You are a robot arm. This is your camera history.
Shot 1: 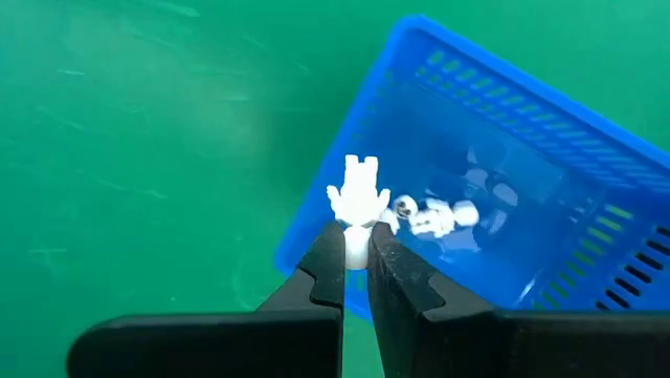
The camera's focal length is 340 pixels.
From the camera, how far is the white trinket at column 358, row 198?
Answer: About 11.0 cm.
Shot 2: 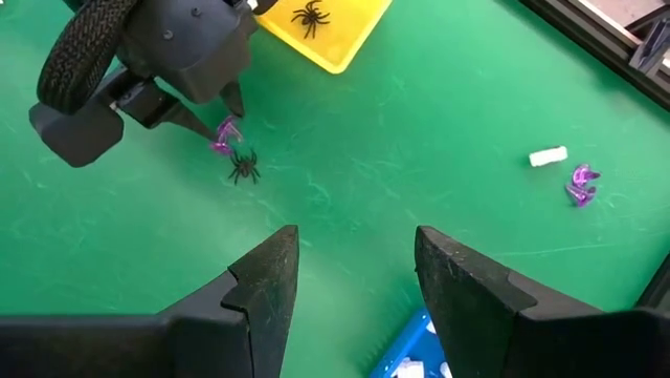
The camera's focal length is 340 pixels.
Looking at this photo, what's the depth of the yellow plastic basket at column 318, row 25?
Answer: About 31.2 cm.
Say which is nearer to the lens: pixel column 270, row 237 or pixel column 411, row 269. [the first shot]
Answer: Pixel column 411, row 269.
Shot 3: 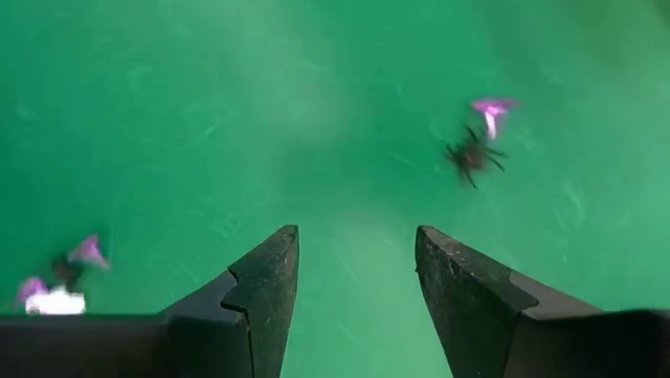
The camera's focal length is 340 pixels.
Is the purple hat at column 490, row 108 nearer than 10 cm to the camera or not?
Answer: Nope.
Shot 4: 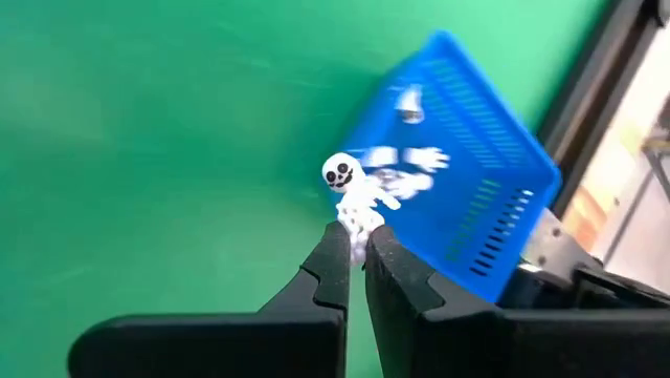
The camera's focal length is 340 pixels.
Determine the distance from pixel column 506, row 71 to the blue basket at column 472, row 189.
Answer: About 10.4 cm.
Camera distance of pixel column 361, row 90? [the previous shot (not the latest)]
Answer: About 19.5 cm.
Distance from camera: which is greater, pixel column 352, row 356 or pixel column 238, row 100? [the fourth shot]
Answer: Pixel column 352, row 356.
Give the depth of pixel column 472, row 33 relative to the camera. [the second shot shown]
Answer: About 32.1 cm.
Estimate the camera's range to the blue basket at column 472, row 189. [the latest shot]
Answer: About 28.2 cm.
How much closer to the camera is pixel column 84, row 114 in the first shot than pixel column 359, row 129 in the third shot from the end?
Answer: 11.8 cm.
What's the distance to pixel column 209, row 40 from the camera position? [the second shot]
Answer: About 18.2 cm.
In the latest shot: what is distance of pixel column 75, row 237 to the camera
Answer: About 17.0 cm.
